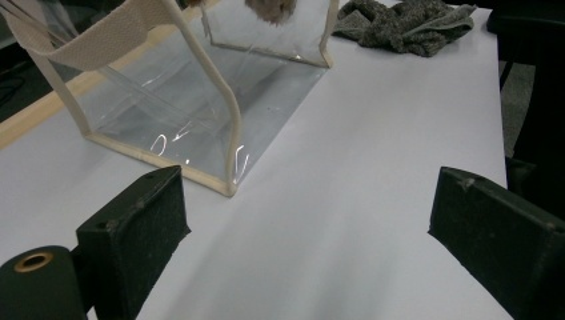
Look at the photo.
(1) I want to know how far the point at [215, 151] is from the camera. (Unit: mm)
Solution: Roughly 310mm.
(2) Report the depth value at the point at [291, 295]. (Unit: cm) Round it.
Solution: 21cm from the camera.
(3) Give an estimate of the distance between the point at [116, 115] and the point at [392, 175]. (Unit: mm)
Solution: About 332mm.
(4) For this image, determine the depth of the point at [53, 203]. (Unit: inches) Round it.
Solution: It's about 11in away.
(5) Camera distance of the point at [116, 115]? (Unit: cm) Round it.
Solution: The depth is 36cm.
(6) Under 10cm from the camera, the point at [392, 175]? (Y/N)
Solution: N.
